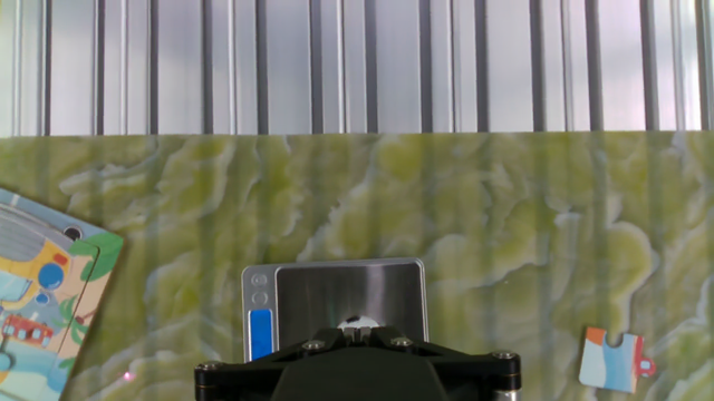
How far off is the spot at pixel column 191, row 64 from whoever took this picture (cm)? 37.8 cm
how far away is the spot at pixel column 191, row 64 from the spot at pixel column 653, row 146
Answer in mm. 346 mm
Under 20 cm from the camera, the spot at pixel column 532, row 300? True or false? false
